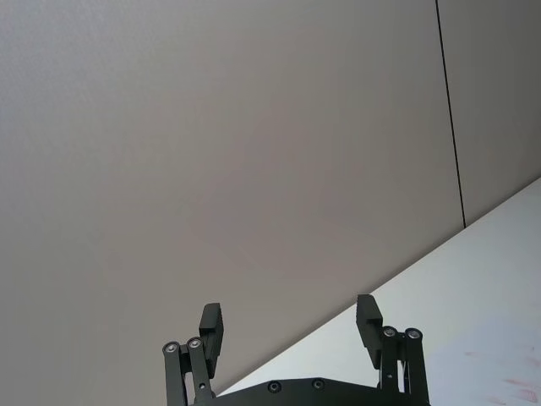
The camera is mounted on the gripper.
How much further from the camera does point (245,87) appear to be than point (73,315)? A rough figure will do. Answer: 5 cm
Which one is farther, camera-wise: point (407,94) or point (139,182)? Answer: point (407,94)
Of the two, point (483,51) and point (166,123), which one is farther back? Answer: point (483,51)
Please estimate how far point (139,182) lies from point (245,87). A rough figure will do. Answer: 15 cm
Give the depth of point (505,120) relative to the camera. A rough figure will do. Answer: 60 cm
